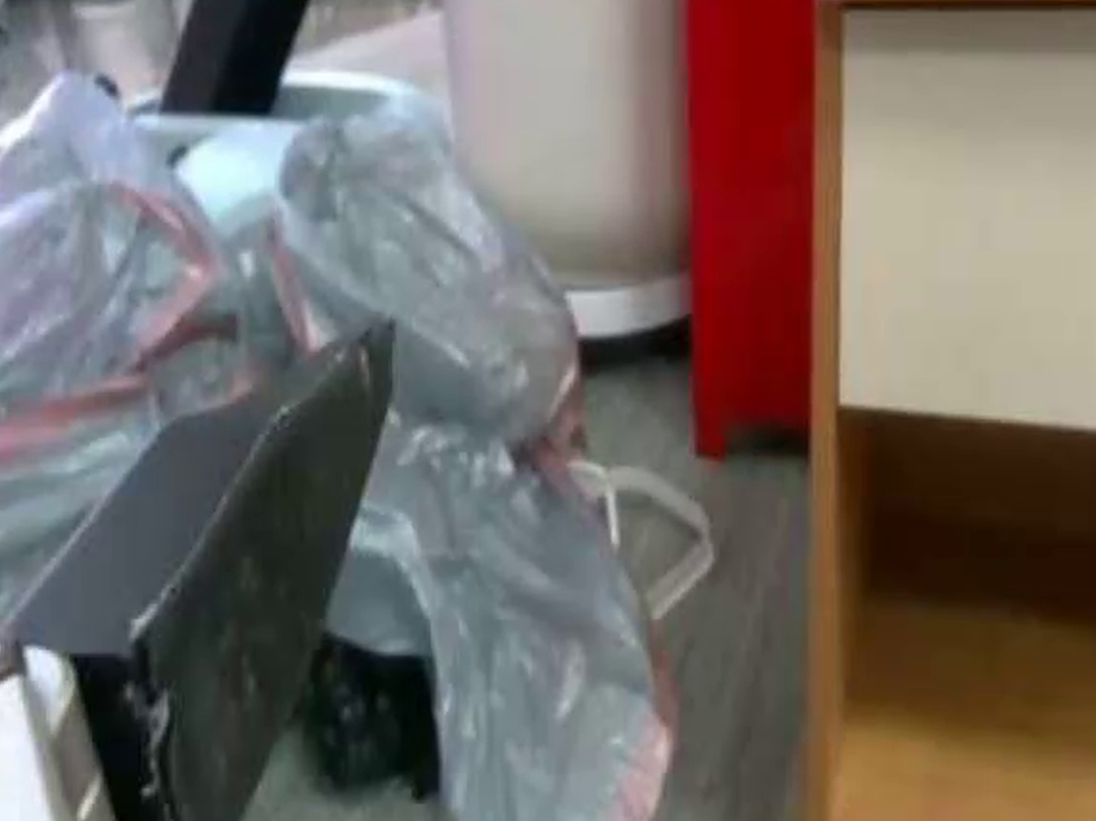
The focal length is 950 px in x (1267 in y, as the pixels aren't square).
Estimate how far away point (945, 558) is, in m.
0.745
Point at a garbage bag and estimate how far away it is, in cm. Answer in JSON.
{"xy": [483, 570], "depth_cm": 67.4}
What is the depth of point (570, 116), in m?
1.035
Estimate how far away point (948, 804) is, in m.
0.550
